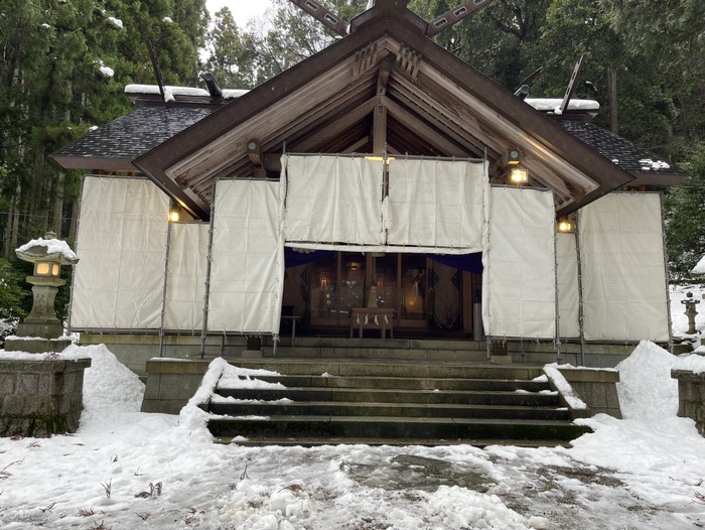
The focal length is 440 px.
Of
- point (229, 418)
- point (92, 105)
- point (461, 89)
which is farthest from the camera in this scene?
point (92, 105)

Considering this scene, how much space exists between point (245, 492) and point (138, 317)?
6269 millimetres

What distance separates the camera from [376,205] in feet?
25.7

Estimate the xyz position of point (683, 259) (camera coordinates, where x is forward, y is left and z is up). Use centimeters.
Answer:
(1464, -1098, 18)

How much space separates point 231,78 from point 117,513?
30.3 m

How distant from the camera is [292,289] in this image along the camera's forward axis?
11523 mm

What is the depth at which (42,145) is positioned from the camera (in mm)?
14547

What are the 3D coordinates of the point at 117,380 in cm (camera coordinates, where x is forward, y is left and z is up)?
(730, 389, -191)

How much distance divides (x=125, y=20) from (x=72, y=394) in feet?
58.4

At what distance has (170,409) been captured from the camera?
21.1 feet

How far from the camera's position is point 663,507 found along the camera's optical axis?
3.64 metres

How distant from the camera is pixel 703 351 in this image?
621 centimetres

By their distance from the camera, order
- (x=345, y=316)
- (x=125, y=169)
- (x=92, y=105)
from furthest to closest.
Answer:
1. (x=92, y=105)
2. (x=345, y=316)
3. (x=125, y=169)

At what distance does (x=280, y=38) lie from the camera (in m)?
27.4

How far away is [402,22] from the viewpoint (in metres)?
7.32

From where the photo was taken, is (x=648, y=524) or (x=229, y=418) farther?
(x=229, y=418)

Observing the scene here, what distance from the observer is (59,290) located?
43.5 ft

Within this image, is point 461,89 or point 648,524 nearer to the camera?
point 648,524

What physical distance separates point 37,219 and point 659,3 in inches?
795

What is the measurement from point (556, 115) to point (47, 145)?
15964 mm

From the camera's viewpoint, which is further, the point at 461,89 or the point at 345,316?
the point at 345,316

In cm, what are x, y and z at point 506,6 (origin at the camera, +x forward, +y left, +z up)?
(2358, -821, 1381)

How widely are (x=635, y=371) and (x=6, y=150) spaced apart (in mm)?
19580
